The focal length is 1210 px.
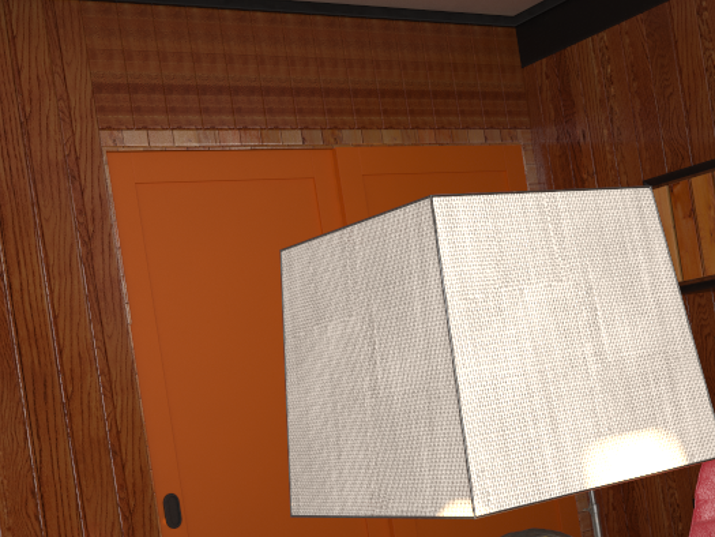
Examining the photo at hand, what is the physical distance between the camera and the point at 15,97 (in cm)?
374

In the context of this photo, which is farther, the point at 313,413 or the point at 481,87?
the point at 481,87

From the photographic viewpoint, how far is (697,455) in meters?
1.13

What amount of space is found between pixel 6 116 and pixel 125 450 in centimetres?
106

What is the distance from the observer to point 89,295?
376 cm

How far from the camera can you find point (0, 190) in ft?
12.0

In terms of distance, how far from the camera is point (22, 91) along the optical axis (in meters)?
3.76

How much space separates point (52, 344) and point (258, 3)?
4.52 ft

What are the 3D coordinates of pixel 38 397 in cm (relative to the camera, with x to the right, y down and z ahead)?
(-94, 38, 362)

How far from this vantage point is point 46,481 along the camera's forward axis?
11.8 ft

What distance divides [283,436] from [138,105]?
3.86 feet

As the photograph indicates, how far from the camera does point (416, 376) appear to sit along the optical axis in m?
1.05

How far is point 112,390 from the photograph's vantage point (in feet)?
12.3

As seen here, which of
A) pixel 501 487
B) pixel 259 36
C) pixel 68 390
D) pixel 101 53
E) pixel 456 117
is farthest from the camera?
pixel 456 117

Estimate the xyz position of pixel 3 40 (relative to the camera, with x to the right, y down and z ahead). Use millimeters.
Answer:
(-1050, -675, 3755)

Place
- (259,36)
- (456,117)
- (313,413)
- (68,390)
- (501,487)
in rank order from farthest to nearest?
(456,117) → (259,36) → (68,390) → (313,413) → (501,487)

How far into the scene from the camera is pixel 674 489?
14.1 feet

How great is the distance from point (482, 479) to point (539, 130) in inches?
154

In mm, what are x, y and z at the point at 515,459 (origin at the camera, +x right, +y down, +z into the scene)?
(134, 163, 1015)

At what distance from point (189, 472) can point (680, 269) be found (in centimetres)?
170

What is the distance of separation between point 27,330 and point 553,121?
7.15 ft

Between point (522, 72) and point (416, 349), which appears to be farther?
point (522, 72)

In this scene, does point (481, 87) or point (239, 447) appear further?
point (481, 87)
